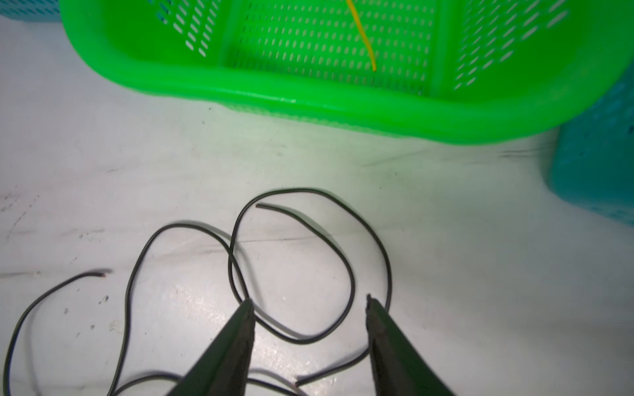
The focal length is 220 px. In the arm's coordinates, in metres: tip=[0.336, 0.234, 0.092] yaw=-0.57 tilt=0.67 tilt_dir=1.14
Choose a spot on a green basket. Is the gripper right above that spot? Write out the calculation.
Green basket: pixel (489, 70)
Going straight down, the gripper lands at: (321, 281)
Error right in the image ~ 0.107 m
Error up in the image ~ 0.126 m
Image right, in the arm's axes = (cos(yaw), sin(yaw)) = (cos(-0.57), sin(-0.57)) = (0.842, -0.540)
Image up, in the arm's axes = (-sin(yaw), cos(yaw)) = (0.540, 0.842)
Move = error right * image right + error up * image up = 0.107 * (0.842, -0.540) + 0.126 * (0.540, 0.842) = (0.158, 0.048) m
New position = tip + move = (0.336, 0.234) + (0.158, 0.048) = (0.494, 0.282) m
Distance to move = sqrt(0.158**2 + 0.048**2) = 0.165 m
Lined up (within 0.02 m)? 0.165 >= 0.02, so no
